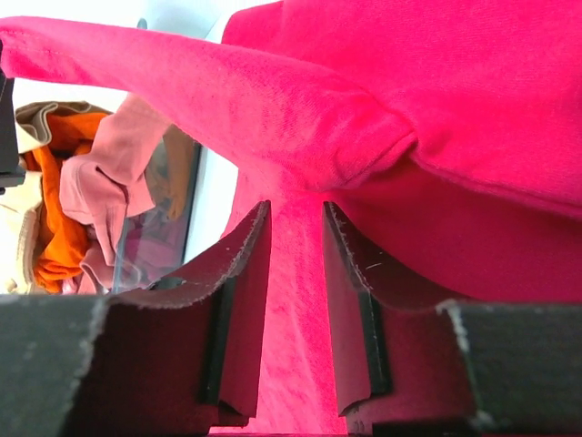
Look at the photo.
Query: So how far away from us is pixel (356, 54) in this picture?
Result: 160 mm.
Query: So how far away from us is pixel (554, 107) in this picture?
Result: 105 mm.
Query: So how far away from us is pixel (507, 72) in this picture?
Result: 115 mm.
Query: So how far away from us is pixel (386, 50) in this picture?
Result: 148 mm.
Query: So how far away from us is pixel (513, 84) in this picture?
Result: 113 mm.
